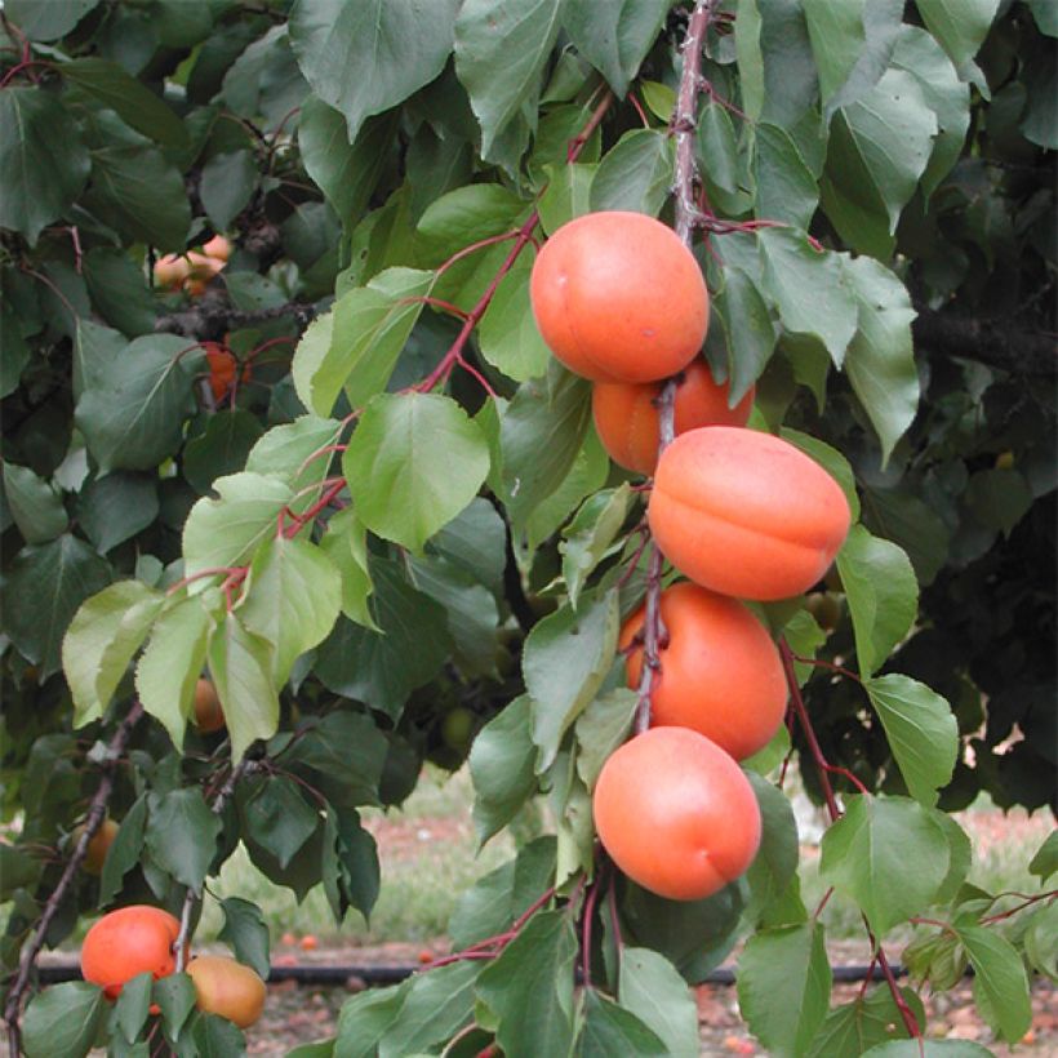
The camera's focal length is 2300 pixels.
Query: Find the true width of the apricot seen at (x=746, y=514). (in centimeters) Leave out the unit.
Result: 5.2
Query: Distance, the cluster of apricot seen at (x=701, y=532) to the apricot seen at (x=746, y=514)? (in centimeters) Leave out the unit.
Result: 1.4
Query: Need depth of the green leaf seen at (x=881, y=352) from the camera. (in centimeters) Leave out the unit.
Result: 70.2
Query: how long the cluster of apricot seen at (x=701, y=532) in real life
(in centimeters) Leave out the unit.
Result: 17.9
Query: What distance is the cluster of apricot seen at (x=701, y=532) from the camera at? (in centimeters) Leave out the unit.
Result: 60.5
